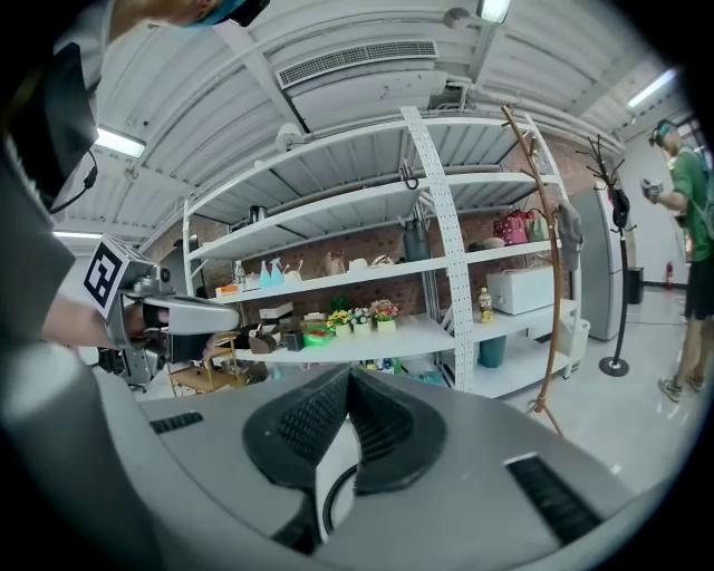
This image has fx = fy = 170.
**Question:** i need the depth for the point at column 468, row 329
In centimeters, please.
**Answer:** 77.0 centimeters

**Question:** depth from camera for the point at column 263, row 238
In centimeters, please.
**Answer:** 117.0 centimeters

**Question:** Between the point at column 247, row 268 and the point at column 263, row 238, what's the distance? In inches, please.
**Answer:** 31.1 inches

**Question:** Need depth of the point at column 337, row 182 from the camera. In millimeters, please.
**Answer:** 1354 millimeters

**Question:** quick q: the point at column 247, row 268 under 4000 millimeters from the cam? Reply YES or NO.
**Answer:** YES

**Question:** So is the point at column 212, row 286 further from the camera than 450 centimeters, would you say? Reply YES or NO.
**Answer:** NO

